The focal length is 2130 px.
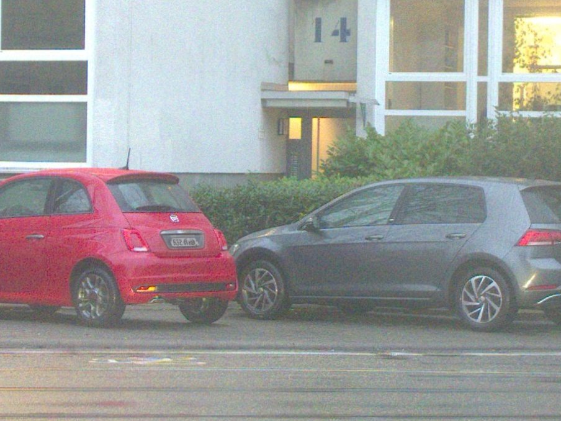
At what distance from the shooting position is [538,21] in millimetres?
38284

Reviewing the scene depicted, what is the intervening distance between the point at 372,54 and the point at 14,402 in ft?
71.6

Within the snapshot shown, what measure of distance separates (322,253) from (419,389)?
6396mm

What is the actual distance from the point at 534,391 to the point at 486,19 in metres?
18.9

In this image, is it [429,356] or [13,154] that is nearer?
[429,356]

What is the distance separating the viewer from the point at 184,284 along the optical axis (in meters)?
19.6

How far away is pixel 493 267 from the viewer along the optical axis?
20061 mm

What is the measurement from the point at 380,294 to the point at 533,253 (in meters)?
1.76

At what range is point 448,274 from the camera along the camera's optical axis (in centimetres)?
2023

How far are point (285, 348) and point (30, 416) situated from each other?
548 centimetres

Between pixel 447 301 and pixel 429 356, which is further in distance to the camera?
pixel 447 301

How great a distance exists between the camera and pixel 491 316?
19916 millimetres

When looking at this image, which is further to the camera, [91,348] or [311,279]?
[311,279]

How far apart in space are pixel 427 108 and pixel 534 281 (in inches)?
649

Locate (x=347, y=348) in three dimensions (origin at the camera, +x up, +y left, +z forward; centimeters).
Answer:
(-118, -58, 1844)

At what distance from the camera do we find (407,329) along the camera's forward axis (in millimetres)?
21076

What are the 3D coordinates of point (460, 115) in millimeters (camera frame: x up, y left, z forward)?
(1479, -2801, 33473)

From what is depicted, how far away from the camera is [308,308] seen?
21.4m

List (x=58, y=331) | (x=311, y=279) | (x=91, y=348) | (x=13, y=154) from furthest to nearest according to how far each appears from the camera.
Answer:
(x=13, y=154) > (x=311, y=279) > (x=58, y=331) > (x=91, y=348)

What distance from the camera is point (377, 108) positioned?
3379 centimetres

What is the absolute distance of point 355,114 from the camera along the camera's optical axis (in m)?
34.8

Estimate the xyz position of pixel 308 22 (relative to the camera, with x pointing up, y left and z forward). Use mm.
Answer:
(3074, -452, 35012)

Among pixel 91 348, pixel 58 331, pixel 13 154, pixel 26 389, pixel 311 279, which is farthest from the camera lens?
pixel 13 154
